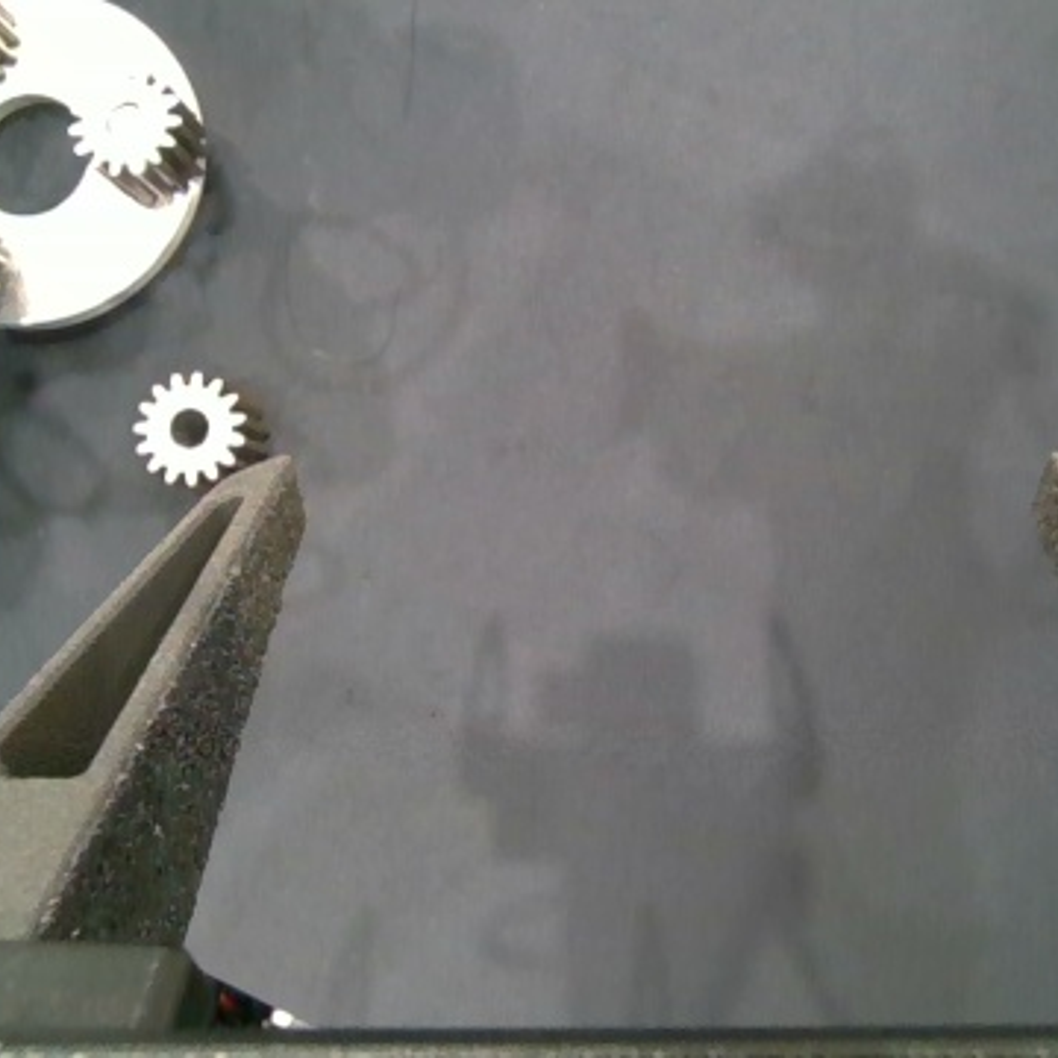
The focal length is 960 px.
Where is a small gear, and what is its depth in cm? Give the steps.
Pixel: (204, 436)
Opposite edges: (147, 455), (238, 402)
Size in the image = √((238 - 147)² + (455 - 402)²) = 105 px
True size ≈ 3.9 cm
Distance = focal length × true size / size in the image = 960 × 3.9 / 105 = 35.7 cm
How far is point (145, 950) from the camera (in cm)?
6.4
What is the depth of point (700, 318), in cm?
36.9
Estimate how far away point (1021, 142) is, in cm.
36.9
